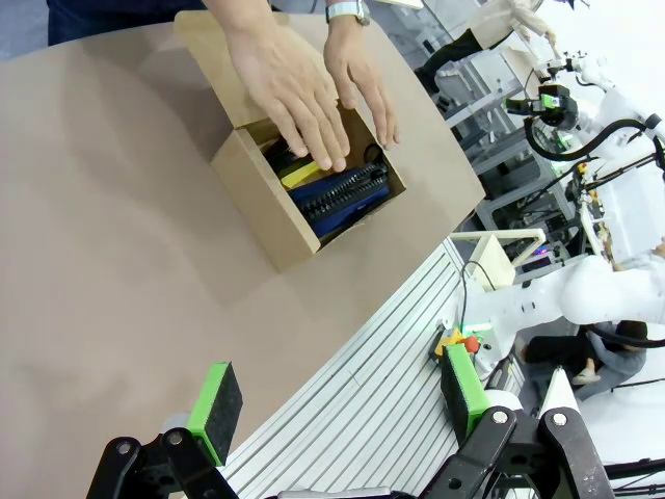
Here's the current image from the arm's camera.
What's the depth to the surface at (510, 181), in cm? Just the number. 253.1
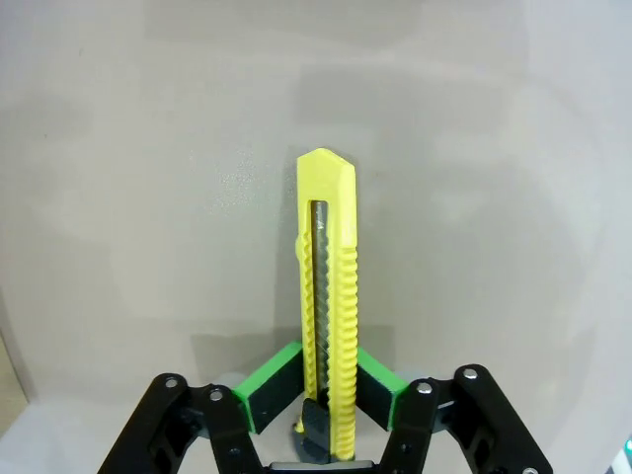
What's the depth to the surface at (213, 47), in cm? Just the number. 11.3
